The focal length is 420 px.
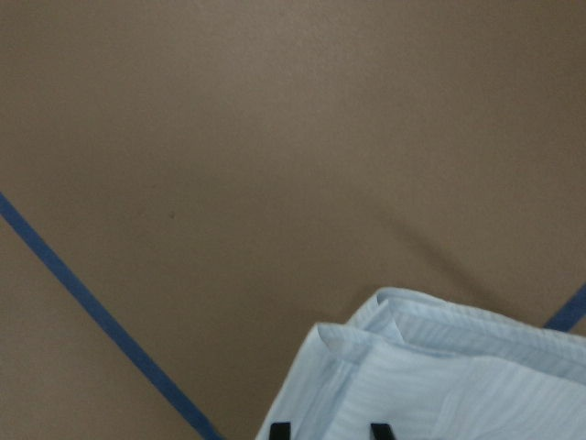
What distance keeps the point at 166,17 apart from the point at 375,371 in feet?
0.751

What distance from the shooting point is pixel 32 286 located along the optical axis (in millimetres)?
262

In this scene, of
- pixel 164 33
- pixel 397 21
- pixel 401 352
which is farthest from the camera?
pixel 164 33

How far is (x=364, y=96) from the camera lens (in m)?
0.227

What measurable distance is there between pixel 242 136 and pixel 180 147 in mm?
37

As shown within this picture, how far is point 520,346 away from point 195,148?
0.651 ft

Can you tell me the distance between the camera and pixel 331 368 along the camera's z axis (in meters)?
0.212

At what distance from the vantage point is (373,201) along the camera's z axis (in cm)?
22.3

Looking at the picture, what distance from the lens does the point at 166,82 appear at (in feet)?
0.814

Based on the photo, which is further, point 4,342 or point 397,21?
point 4,342

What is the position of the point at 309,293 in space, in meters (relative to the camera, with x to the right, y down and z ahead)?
(0.008, 0.040, 0.227)

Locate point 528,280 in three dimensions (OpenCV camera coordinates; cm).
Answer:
(11.4, 3.0, 20.5)

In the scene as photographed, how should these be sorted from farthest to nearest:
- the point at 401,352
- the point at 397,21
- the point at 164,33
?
the point at 164,33
the point at 397,21
the point at 401,352

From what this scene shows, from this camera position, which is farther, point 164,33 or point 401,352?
point 164,33

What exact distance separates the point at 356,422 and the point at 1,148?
270 mm

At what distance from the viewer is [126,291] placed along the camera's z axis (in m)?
0.249

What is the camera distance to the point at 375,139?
22.5 cm

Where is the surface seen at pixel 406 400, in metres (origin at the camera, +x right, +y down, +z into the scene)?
(0.055, 0.088, 0.206)

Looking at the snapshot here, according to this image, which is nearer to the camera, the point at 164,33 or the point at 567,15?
the point at 567,15

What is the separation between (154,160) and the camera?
9.78 inches

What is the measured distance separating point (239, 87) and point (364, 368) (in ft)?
0.544

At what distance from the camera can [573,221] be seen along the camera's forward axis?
202 millimetres

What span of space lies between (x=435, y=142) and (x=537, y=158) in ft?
0.160
